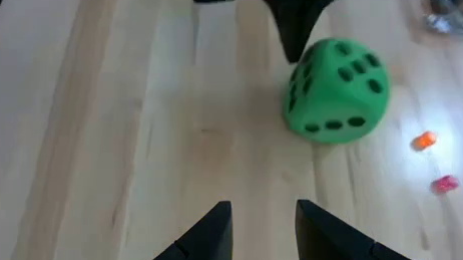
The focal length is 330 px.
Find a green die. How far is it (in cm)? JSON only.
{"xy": [338, 94], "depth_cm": 29.1}
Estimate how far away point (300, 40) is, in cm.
29.8
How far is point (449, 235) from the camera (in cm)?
36.2
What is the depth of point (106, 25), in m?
0.333
